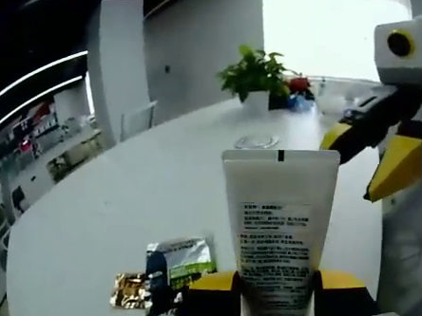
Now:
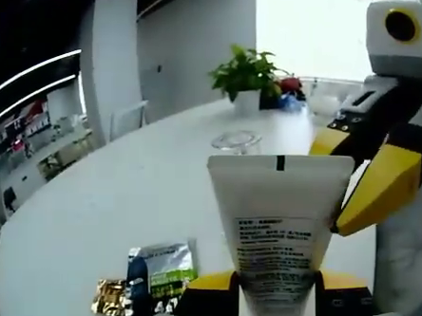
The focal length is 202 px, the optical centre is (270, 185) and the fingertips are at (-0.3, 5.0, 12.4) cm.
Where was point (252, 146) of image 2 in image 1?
[270, 148]
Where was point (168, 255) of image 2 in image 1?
[187, 249]
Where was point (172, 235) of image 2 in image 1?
[188, 231]
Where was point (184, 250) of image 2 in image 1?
[202, 245]
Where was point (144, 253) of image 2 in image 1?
[163, 248]
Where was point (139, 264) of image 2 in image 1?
[158, 258]
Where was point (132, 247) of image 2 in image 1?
[150, 243]
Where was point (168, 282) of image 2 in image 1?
[187, 274]
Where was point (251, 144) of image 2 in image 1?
[270, 146]
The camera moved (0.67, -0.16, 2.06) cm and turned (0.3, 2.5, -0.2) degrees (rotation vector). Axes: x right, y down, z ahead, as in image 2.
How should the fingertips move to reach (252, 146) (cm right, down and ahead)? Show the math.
In image 1: (270, 148)
Lens distortion: small
Corrected for the turn = (270, 148) rotated by (-0.3, -2.5, 0.2) degrees = (261, 149)
Parallax in x = 261 - 252 = 9 px, too small to triangulate
Depth: about 15.9 cm
Right of the camera = (x - centre x) * depth / focal length = (252 - 270) * 15.9 / 202 = -1.4 cm
Down from the camera = (y - centre y) * depth / focal length = (146 - 185) * 15.9 / 202 = -3.1 cm
From the fingertips = (right, down, depth) - fingertips = (-1.4, -3.1, 15.9) - (-0.3, 5.0, 12.4) = (-1.1, -8.1, 3.5) cm
Between the fingers? no
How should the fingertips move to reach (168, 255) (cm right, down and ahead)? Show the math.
In image 1: (187, 249)
Lens distortion: too large to triangulate
Depth: about 25.2 cm
Right of the camera: about -14.8 cm
Down from the camera: about 10.2 cm
From the fingertips = (right, down, depth) - fingertips = (-14.8, 10.2, 25.2) - (-0.3, 5.0, 12.4) = (-14.5, 5.2, 12.8) cm
Between the fingers? no
